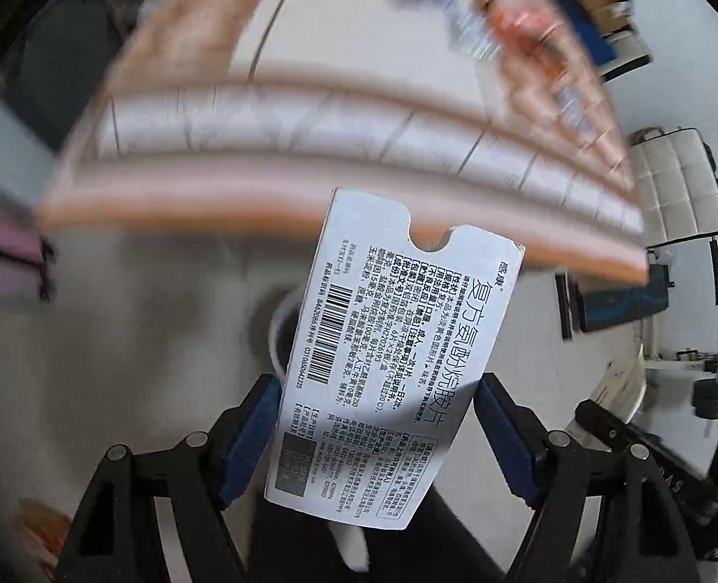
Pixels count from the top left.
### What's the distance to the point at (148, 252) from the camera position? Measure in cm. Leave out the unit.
79.2

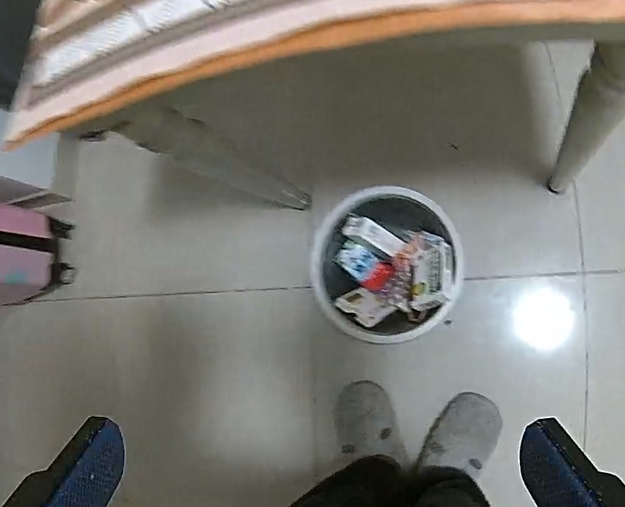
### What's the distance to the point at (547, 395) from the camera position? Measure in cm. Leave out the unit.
84.9

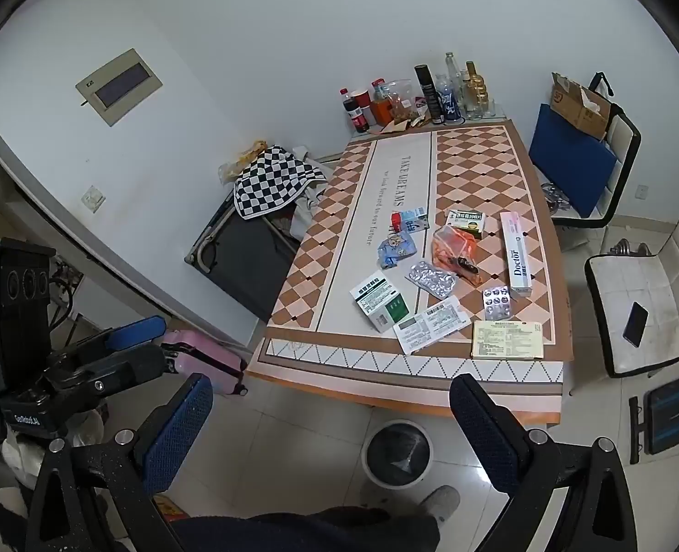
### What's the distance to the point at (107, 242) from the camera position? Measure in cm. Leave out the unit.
90.4

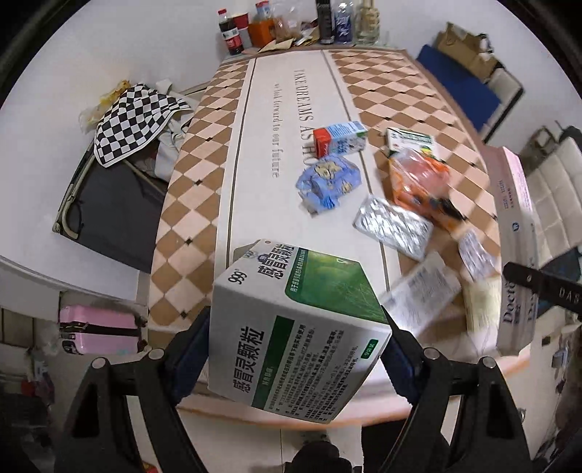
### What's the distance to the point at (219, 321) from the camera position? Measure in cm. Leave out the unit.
8.4

